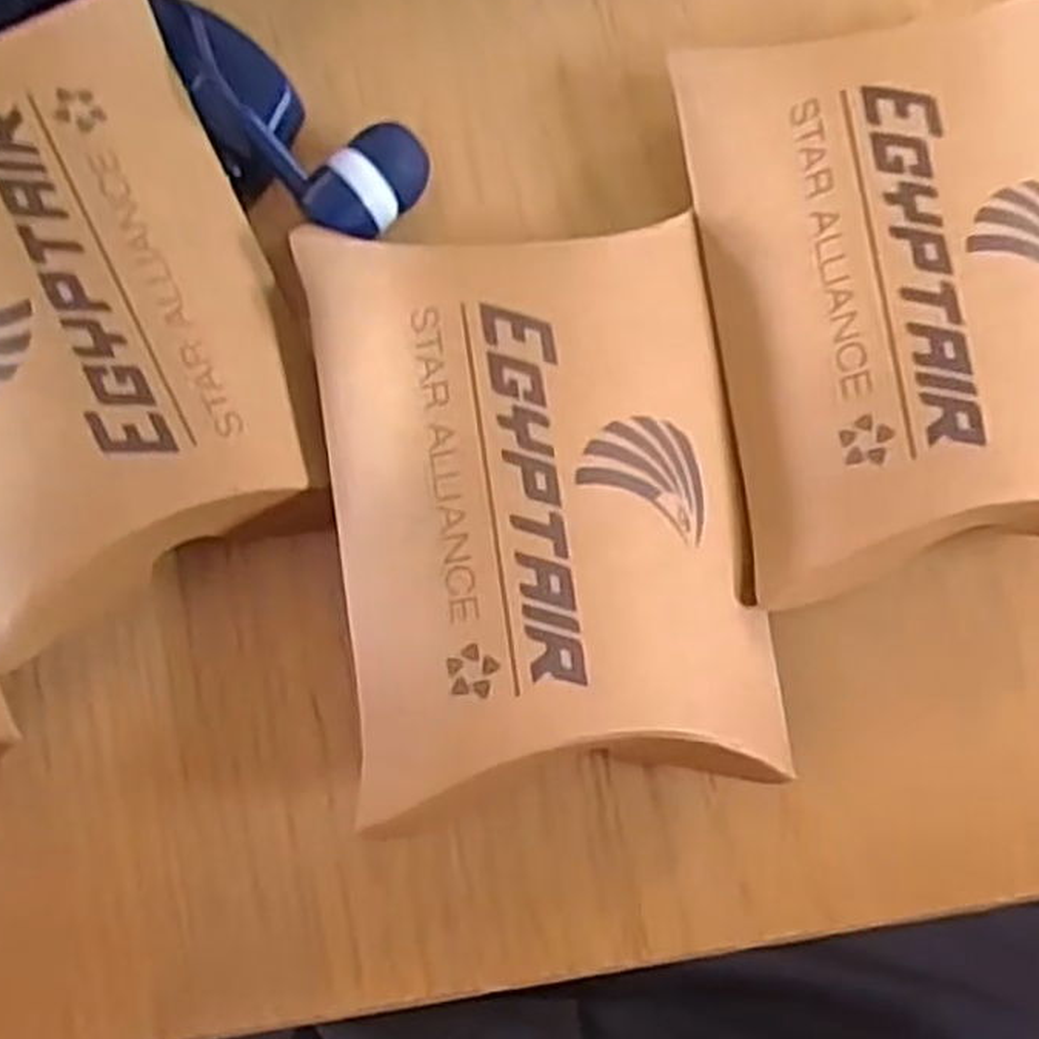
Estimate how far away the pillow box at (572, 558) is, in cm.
13.3
